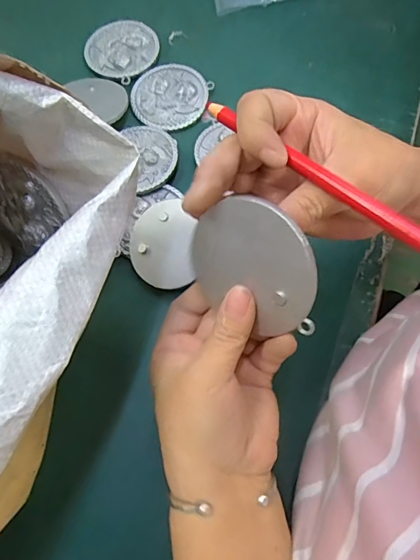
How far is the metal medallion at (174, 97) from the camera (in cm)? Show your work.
Opposite edges: (130, 97), (208, 97)
Real span ≈ 7.6 cm
Span in pixels = 208 − 130 = 78 px
Focal length ≈ 420 px
Depth = focal length × real span ÷ span in pixels = 420 × 7.6 ÷ 78 = 40.9 cm
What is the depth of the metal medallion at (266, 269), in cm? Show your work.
Opposite edges: (254, 196), (254, 335)
Real span ≈ 7.2 cm
Span in pixels = 335 − 196 = 139 px
Depth = focal length × real span ÷ span in pixels = 420 × 7.2 ÷ 139 = 21.8 cm
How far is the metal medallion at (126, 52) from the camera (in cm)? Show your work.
Opposite edges: (83, 52), (159, 52)
Real span ≈ 7.7 cm
Span in pixels = 159 − 83 = 76 px
Depth = focal length × real span ÷ span in pixels = 420 × 7.7 ÷ 76 = 42.6 cm
